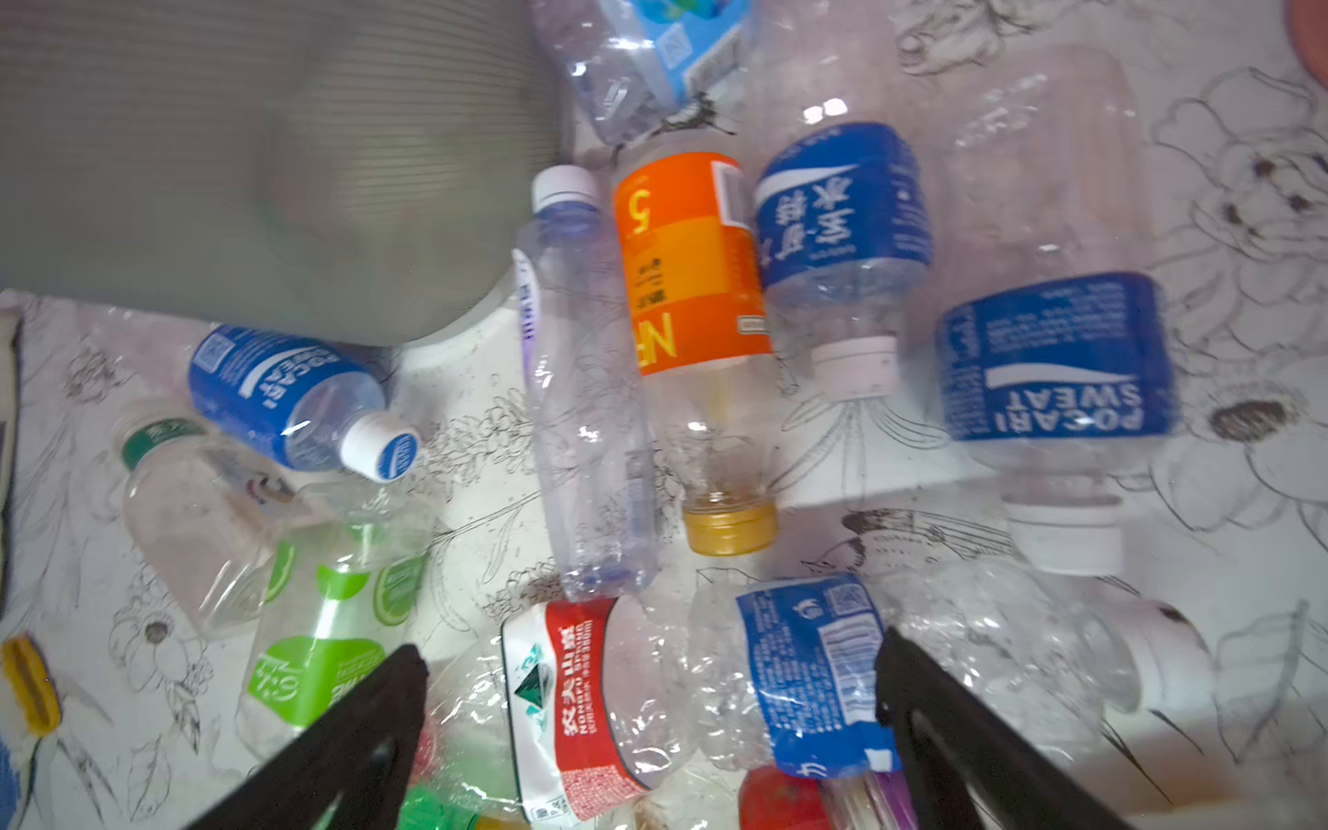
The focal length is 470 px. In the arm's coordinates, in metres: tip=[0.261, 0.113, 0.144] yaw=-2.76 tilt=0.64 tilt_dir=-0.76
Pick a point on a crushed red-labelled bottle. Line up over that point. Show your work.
Crushed red-labelled bottle: at (575, 704)
Spot straight below the gripper: (739, 550)
Error right in the picture ≈ -0.064 m
Error up in the picture ≈ -0.056 m
Picture right, in the arm's axes = (cos(yaw), sin(yaw)) = (cos(-2.76), sin(-2.76)) = (-0.928, -0.372)
Picture up, in the arm's axes = (-sin(yaw), cos(yaw)) = (0.372, -0.928)
Move = error right × picture right + error up × picture up = -0.064 × (-0.928, -0.372) + (-0.056) × (0.372, -0.928) = (0.039, 0.076) m
Goal = tip + move = (0.261, 0.113) + (0.039, 0.076) = (0.300, 0.189) m
Length of the move = √(0.039² + 0.076²) = 0.085 m
Lined up before moving (within 0.02 m)? 0.085 ≥ 0.02, so no
